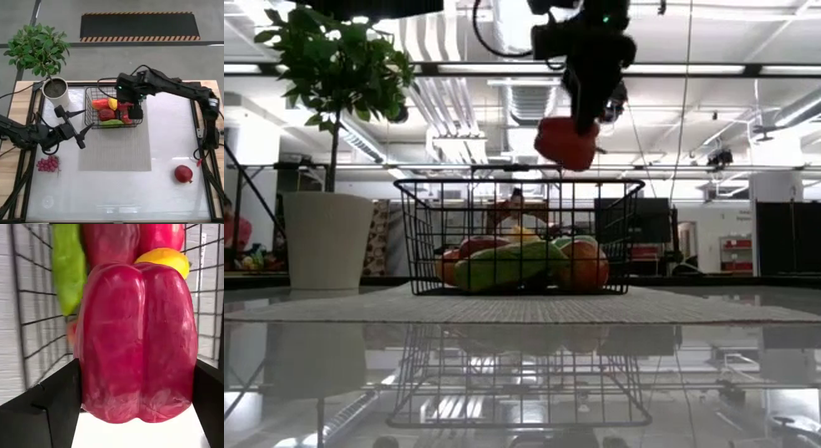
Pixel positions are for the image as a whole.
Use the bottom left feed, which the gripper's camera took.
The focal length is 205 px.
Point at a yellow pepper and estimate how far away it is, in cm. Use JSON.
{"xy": [163, 257], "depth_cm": 23.2}
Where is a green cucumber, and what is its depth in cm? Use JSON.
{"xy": [68, 267], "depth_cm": 23.1}
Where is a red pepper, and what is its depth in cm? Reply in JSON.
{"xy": [138, 342], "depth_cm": 8.6}
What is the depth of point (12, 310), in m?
0.274
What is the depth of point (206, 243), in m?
0.322
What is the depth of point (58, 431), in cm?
7.1
